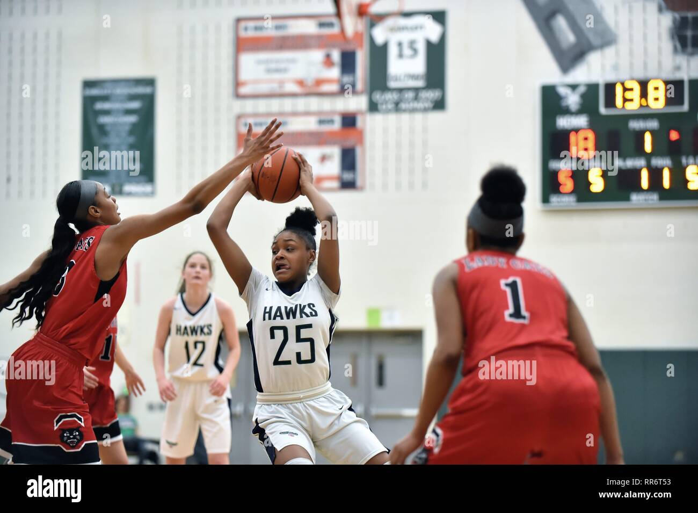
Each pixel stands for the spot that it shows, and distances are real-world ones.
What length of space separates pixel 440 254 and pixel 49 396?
5424 millimetres

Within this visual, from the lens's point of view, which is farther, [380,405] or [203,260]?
[380,405]

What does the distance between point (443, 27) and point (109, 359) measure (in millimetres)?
5441

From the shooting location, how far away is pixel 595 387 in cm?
287

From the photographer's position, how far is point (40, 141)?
8.47 metres

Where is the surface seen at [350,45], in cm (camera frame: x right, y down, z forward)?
(1, -220, 816)

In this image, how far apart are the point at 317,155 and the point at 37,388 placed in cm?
519

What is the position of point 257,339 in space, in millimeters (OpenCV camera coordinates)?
(-417, 379, 3584)

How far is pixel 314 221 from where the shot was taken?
3.98m

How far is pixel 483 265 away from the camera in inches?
117

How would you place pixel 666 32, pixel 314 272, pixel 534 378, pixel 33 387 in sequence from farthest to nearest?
pixel 666 32 > pixel 314 272 > pixel 33 387 > pixel 534 378

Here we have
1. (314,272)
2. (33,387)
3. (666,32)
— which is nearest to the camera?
(33,387)

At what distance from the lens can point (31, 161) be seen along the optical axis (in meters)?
8.42

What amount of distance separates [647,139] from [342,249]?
10.8ft

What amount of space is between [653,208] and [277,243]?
211 inches

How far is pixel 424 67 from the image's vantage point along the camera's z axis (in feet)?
26.8

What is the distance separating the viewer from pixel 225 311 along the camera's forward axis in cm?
561

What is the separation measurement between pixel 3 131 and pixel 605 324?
6789 mm

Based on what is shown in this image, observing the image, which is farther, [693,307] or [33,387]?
[693,307]

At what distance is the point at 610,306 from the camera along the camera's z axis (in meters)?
8.09

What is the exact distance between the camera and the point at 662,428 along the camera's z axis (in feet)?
25.0

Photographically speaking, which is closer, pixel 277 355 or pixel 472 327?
pixel 472 327
